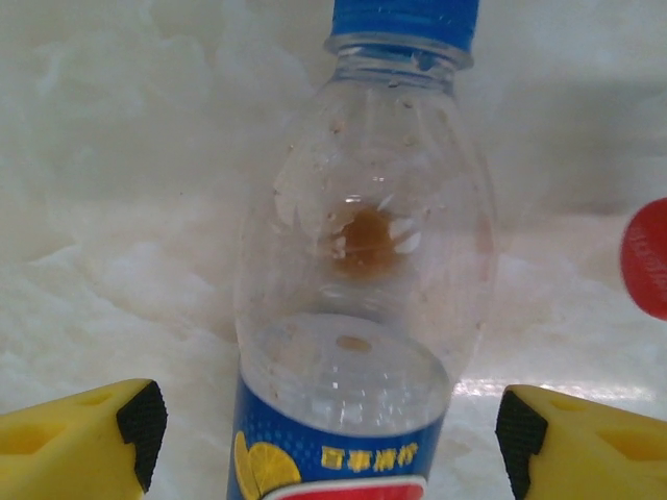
(1) the red cap less than 20 centimetres from the end effector fingertips
Yes or no?
Solution: yes
(2) the close blue-capped bottle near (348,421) less than 2 centimetres from the end effector fingertips
Yes or no?
Solution: yes
